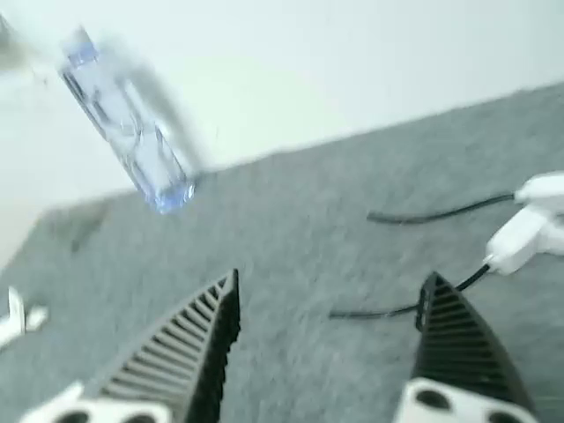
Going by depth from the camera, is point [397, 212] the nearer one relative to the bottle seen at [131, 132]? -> yes
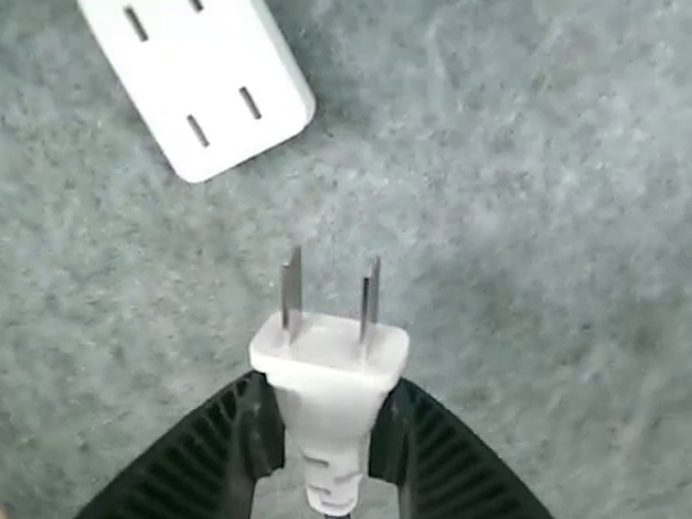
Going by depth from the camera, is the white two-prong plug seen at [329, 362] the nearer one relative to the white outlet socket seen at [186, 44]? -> yes
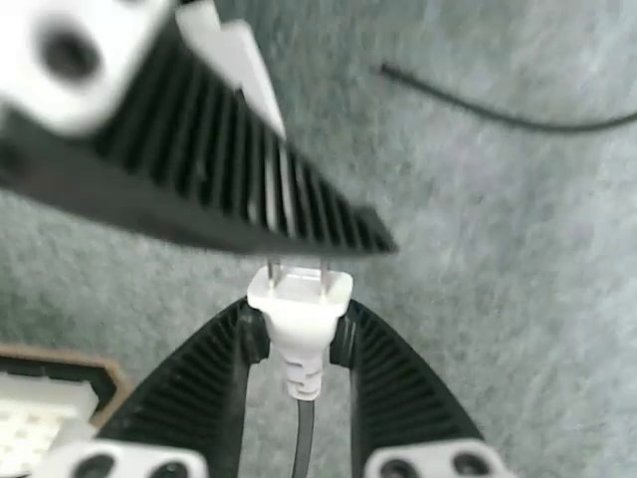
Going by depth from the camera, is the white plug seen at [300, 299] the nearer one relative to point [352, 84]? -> yes
